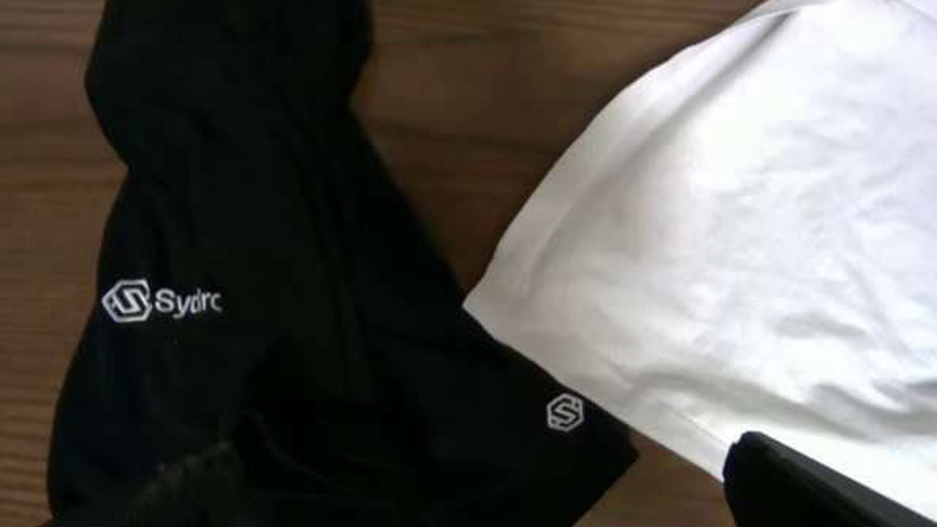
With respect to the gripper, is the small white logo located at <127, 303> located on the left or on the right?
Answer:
Left.
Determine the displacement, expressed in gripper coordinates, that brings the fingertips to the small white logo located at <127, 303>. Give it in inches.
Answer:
Left: 7.0 inches / down: 2.0 inches / forward: 6.0 inches.
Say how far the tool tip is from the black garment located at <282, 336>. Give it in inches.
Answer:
7.0 inches.
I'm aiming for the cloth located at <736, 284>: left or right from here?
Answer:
Right.
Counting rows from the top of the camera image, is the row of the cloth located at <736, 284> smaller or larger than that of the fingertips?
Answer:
Smaller.
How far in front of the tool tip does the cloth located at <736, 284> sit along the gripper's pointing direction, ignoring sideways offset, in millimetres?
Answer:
167 millimetres.
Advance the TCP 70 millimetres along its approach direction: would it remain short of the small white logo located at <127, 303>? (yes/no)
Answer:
Yes.
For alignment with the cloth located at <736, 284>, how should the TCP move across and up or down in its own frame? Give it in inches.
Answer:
Right: 5.2 inches / down: 1.9 inches.
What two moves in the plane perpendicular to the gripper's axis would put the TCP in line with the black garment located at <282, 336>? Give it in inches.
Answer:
Left: 3.8 inches / down: 2.4 inches.
